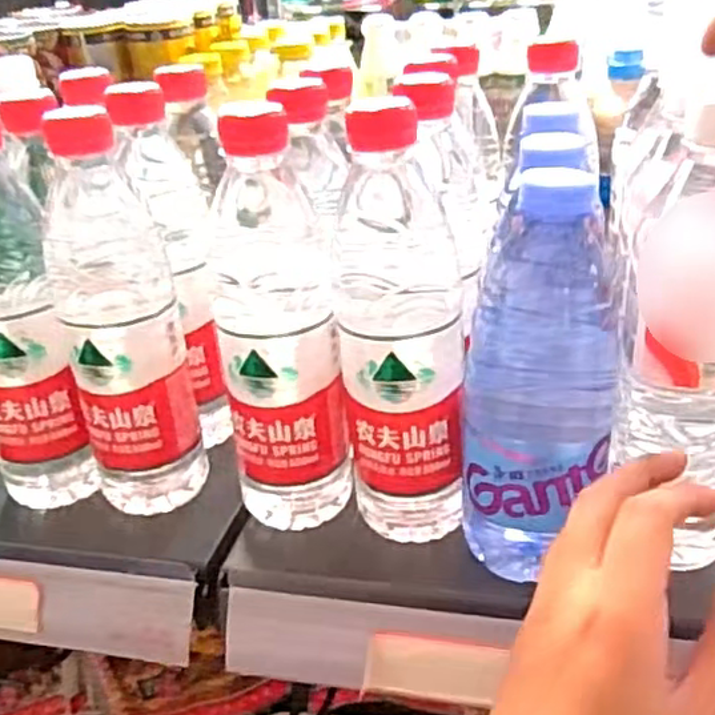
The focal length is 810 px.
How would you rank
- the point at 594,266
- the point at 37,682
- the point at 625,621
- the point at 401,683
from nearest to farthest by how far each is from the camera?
the point at 625,621 → the point at 594,266 → the point at 401,683 → the point at 37,682

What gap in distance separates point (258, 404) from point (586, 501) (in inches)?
6.75

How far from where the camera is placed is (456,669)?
0.39 m

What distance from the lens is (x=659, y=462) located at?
325 mm

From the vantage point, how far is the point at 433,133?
0.40 m

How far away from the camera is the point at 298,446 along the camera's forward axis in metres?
0.42

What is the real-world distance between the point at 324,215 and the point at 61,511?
0.25 metres

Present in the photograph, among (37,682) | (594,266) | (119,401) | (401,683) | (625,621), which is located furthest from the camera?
(37,682)

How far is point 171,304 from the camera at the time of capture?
43.9 centimetres

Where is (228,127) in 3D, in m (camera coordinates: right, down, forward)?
(-0.059, -0.105, 0.369)

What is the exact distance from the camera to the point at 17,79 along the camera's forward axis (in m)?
0.59

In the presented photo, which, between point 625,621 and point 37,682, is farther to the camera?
point 37,682

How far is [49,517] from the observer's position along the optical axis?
1.587 ft

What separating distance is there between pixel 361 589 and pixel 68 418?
0.636 feet

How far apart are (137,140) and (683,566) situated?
0.36 m

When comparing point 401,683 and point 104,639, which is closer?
point 401,683

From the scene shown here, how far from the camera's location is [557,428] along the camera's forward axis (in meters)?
0.36

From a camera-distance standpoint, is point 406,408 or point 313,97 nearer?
point 406,408

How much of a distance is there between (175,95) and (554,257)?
0.861 ft

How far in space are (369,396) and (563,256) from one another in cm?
11.4

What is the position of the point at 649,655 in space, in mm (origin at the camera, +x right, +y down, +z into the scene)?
(97, 99, 266)

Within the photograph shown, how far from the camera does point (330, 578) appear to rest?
0.43m

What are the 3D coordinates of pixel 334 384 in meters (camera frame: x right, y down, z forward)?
(-0.012, 0.014, 0.418)
